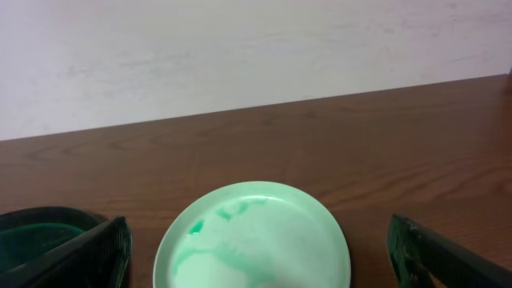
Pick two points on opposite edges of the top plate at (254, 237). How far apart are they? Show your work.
Real size ~ 18.7 cm
Edge pixels: (165, 234), (342, 234)
Apparent size = 342 - 165 = 177 px
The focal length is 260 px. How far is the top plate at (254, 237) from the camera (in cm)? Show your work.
Distance = focal length * real size / apparent size = 260 * 18.7 / 177 = 27.5 cm
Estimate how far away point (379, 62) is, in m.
0.574
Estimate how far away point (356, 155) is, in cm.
40.5
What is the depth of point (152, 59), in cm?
55.8
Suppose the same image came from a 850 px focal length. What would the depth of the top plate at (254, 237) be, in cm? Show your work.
Distance = focal length * real size / apparent size = 850 * 18.7 / 177 = 89.8 cm
